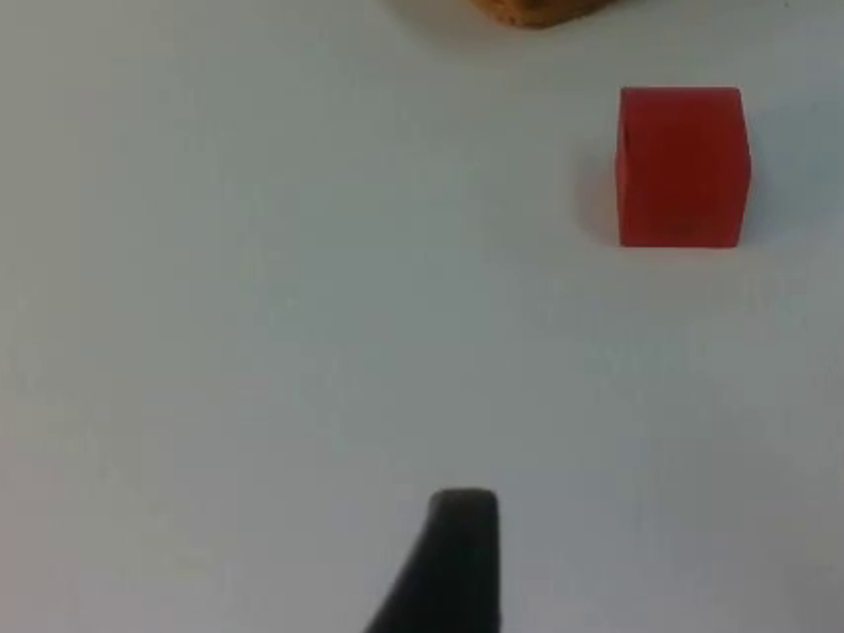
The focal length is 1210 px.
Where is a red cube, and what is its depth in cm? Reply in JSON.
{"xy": [684, 167], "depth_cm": 47.6}
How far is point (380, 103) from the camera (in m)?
0.57
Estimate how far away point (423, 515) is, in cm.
43.4
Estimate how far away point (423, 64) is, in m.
0.59
